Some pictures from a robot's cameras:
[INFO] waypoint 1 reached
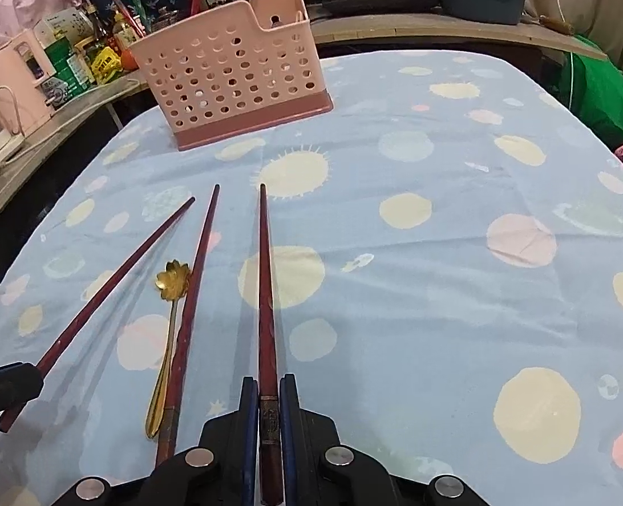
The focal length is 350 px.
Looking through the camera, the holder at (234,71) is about 32.4 cm away.
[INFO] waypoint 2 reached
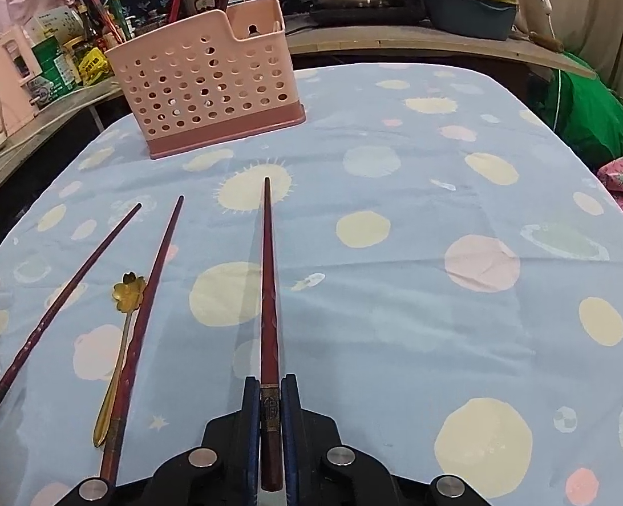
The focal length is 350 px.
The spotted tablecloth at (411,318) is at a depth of 17.6 cm.
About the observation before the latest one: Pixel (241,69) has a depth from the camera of 32.4 cm.
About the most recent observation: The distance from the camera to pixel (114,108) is 72.3 cm.
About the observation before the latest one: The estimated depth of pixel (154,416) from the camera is 15.8 cm.
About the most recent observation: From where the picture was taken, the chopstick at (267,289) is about 19.7 cm away.
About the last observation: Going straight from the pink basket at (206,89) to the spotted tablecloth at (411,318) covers 30.4 cm.
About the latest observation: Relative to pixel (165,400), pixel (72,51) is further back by 64.6 cm.
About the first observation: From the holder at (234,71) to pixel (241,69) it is 0.7 cm.
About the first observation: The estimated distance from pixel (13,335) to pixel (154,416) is 20.2 cm.
